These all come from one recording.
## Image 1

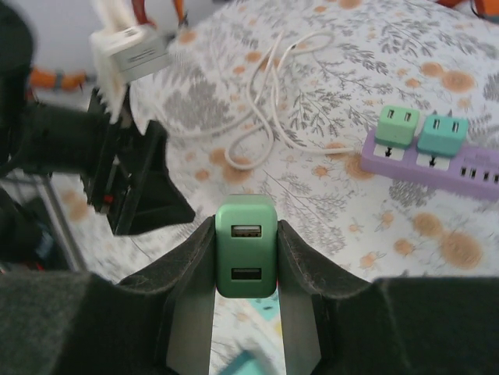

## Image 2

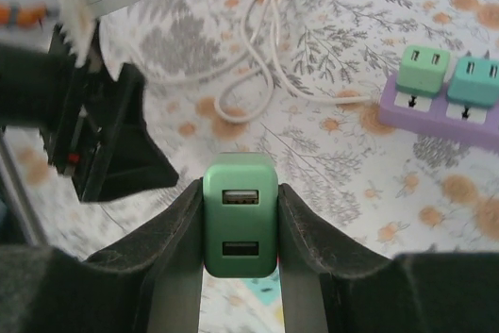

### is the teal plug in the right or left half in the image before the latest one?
Right.

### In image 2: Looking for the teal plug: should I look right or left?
Right.

